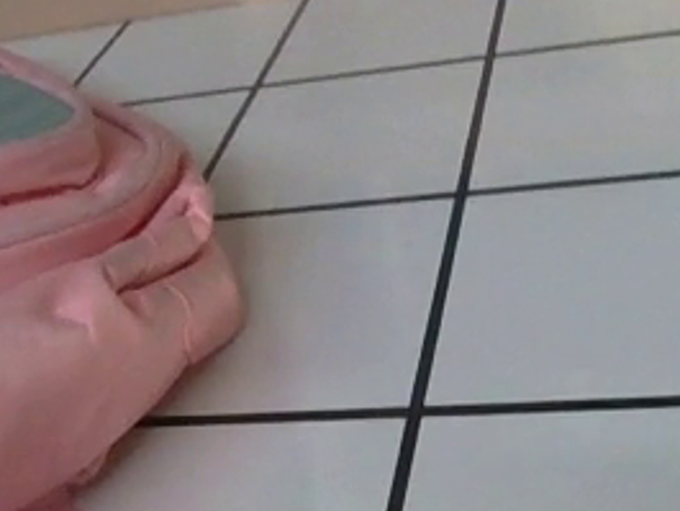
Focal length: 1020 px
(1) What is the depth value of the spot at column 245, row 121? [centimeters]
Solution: I'd estimate 41.3 centimeters.
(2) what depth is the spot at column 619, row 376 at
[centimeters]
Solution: Looks like 24.3 centimeters.
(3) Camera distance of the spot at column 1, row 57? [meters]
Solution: Roughly 0.395 meters from the viewpoint.
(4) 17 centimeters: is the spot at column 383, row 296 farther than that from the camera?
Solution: yes
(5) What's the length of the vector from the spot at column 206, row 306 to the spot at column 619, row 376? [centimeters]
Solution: approx 10.8 centimeters
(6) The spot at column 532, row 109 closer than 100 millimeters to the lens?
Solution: no
